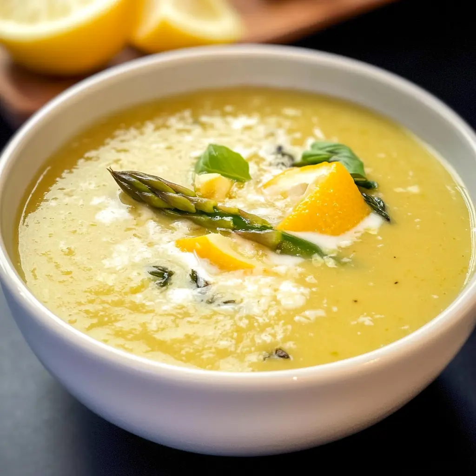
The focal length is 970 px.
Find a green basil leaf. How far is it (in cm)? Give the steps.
Pixel: (337, 156)
Edge pixels: (304, 150), (376, 182)
Size in pixels = √((376 - 304)² + (182 - 150)²) = 79 px
True size ≈ 2.6 cm
Distance = focal length · true size / size in pixels = 970 · 2.6 / 79 = 31.9 cm
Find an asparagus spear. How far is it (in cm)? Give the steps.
Pixel: (210, 212)
Edge pixels: (109, 170), (322, 256)
Size in pixels = √((322 - 109)² + (256 - 170)²) = 230 px
True size ≈ 7.1 cm
Distance = focal length · true size / size in pixels = 970 · 7.1 / 230 = 29.9 cm
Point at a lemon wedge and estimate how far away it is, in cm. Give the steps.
Pixel: (328, 203)
Edge pixels: (286, 230), (356, 185)
Size in pixels = √((356 - 286)² + (230 - 185)²) = 83 px
True size ≈ 2.6 cm
Distance = focal length · true size / size in pixels = 970 · 2.6 / 83 = 30.4 cm
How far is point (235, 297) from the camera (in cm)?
27.6
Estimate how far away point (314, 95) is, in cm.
37.4
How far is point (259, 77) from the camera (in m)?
0.375
